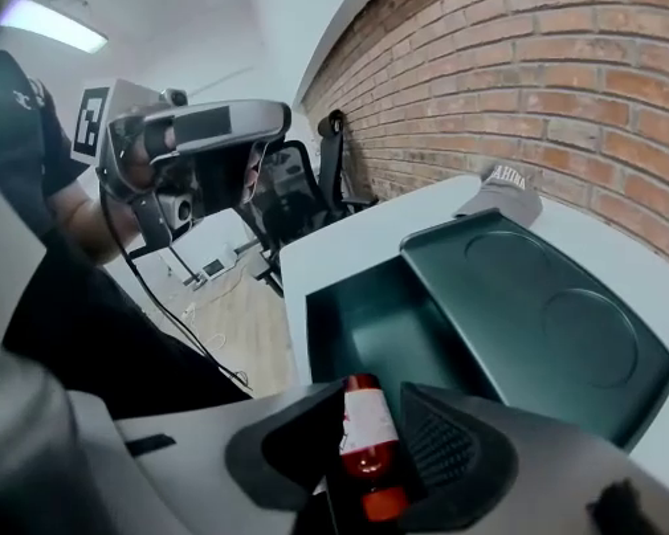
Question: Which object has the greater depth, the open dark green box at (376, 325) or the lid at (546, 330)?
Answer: The open dark green box.

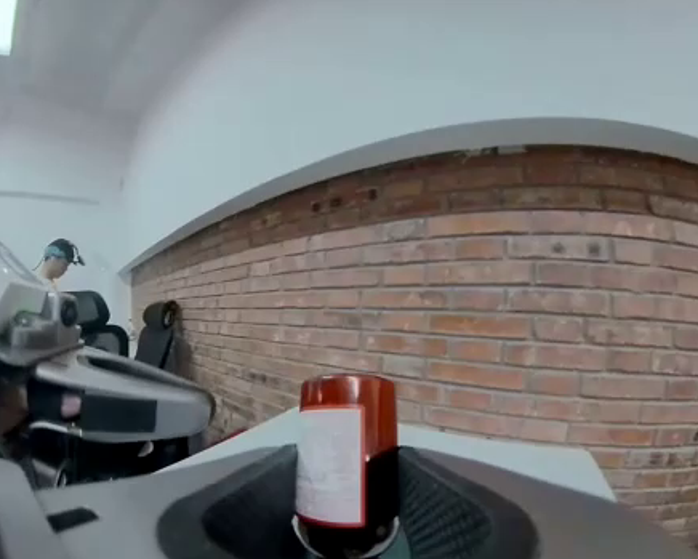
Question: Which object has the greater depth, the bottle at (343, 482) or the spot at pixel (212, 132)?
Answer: The spot at pixel (212, 132).

